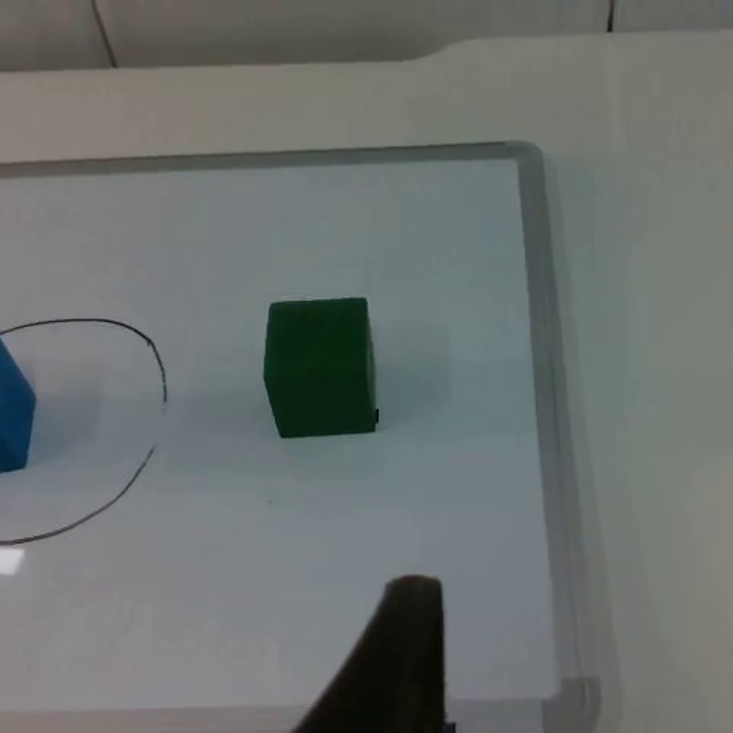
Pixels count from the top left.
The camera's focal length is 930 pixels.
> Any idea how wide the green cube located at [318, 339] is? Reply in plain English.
Side to side, the width of the green cube located at [318, 339] is about 5.0 cm.
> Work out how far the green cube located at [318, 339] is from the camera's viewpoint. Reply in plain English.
The camera is separated from the green cube located at [318, 339] by 43.8 cm.
